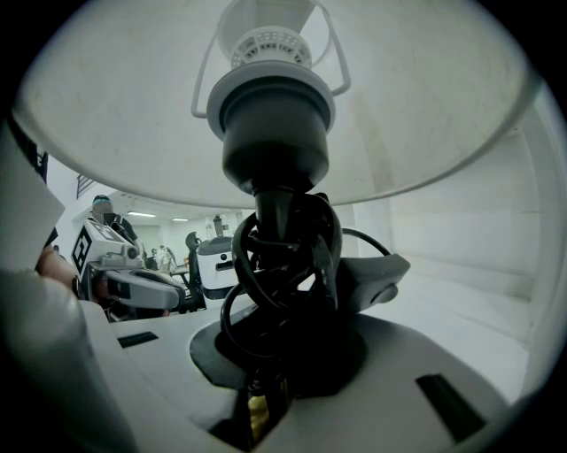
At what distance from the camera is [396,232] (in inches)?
23.78

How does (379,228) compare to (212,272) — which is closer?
(379,228)

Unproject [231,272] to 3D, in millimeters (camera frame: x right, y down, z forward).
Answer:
(-434, 374, 1024)

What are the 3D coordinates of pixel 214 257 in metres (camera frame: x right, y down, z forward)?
(-0.562, 0.254, 0.994)

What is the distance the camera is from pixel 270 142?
0.063 metres

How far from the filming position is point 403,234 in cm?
56.1

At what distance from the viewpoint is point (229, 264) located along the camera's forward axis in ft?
3.359

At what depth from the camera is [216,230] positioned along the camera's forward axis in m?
1.252

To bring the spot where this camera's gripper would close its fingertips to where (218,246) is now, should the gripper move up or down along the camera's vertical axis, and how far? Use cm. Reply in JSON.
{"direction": "down", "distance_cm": 11.1}

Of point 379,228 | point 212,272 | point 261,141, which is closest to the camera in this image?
point 261,141

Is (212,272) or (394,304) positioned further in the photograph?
(212,272)

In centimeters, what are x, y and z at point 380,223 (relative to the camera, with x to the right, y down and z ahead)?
(50.7, -1.6, 62.1)

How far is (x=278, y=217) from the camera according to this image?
79 mm

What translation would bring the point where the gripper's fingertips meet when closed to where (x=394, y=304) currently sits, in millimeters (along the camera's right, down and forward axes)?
(390, 220, 241)

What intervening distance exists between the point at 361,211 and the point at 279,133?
648 mm

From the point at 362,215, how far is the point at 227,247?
0.984 metres

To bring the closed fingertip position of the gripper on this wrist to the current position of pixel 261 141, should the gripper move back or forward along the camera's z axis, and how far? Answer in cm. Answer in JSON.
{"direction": "back", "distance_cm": 4.4}

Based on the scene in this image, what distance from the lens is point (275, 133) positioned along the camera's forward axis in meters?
0.063

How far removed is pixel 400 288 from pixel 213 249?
3.956 ft

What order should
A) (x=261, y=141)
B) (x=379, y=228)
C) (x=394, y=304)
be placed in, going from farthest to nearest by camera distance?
(x=379, y=228), (x=394, y=304), (x=261, y=141)

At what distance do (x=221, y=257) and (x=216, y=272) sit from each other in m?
0.133

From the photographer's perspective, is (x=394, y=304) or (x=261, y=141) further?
(x=394, y=304)

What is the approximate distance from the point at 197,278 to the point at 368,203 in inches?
61.09

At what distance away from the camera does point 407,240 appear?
21.28 inches

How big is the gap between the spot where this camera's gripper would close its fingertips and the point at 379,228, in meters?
0.722

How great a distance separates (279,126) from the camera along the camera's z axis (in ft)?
0.206

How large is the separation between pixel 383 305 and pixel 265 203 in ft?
1.792
